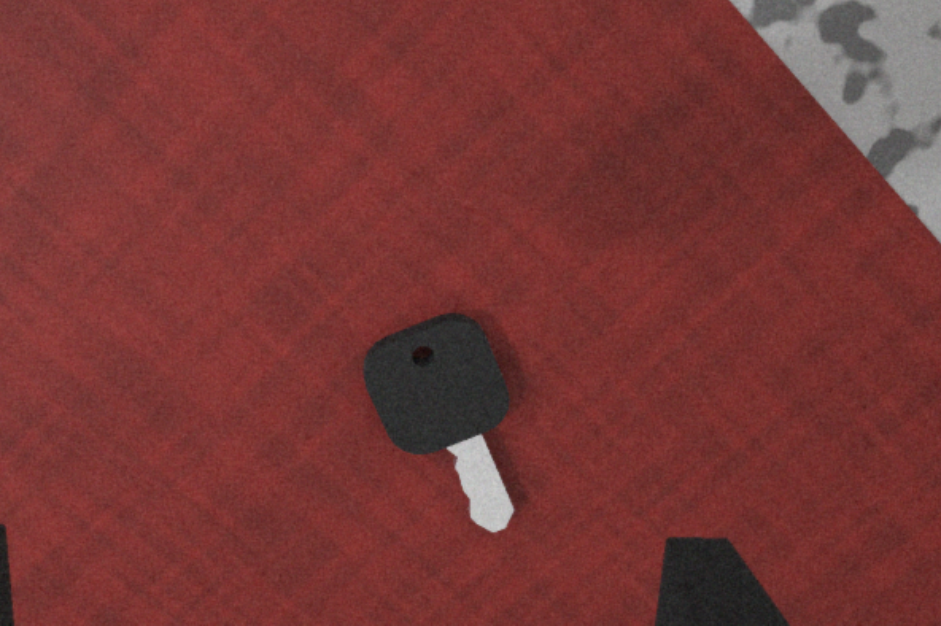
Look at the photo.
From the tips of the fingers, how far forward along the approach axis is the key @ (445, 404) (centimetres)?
8.2 cm
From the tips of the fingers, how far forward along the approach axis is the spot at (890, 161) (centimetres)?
8.9 cm
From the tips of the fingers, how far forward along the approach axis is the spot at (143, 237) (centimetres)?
8.4 cm
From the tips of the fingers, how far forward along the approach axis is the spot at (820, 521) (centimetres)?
8.9 cm
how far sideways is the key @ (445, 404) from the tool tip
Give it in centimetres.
Right 1.9 cm
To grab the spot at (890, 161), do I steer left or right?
Right
